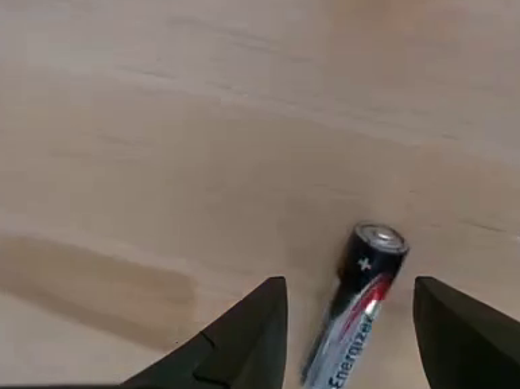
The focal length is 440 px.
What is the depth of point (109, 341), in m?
0.140
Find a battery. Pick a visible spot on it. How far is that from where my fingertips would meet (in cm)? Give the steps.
Where the fingertips would meet: at (358, 294), depth ≈ 10.9 cm
Battery: at (377, 246), depth ≈ 10.9 cm
Ahead = object depth − fingertip depth = 10.9 − 10.9 = 0.0 cm
Right of the fingertips ≈ 0.5 cm
Down from the fingertips ≈ -1.2 cm
Distance = √(ahead² + right² + down²) = √(0.0² + 0.5² + (-1.2)²) = 1.3 cm
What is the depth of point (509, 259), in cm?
11.1
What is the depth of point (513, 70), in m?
0.093
